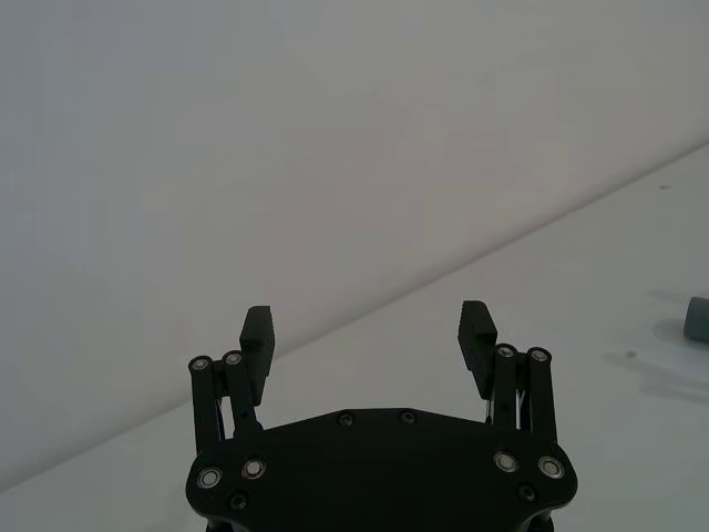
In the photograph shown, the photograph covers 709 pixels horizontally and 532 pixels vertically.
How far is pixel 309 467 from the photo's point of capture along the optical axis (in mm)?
99

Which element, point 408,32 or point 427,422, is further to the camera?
point 408,32

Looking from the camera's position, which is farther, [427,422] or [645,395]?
[645,395]

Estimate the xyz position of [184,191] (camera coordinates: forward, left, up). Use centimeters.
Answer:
(33.2, 12.9, 5.9)

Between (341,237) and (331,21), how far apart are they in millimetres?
187

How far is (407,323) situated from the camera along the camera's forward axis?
1.362 ft

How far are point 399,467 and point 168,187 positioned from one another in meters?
0.290

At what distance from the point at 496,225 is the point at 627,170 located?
0.711 feet

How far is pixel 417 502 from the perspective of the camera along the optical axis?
0.300ft

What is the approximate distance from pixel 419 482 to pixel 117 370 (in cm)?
33.4

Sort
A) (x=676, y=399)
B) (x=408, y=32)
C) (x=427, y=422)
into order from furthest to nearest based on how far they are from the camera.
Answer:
1. (x=408, y=32)
2. (x=676, y=399)
3. (x=427, y=422)

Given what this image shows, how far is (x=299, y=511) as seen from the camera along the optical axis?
0.090 m

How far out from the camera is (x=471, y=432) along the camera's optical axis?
0.106 m

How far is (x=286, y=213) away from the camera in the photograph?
387 millimetres

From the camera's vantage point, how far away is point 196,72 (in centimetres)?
30.7

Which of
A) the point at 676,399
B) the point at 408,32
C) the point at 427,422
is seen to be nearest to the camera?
the point at 427,422

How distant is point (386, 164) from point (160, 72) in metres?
0.211

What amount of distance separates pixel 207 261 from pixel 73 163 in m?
0.119

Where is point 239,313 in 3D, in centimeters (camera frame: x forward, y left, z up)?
(39.9, 10.4, -4.1)

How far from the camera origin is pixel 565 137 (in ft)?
1.772

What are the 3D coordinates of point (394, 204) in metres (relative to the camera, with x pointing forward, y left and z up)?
(0.448, -0.042, 0.065)

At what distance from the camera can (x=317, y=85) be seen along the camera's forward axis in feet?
1.176

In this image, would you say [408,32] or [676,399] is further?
[408,32]
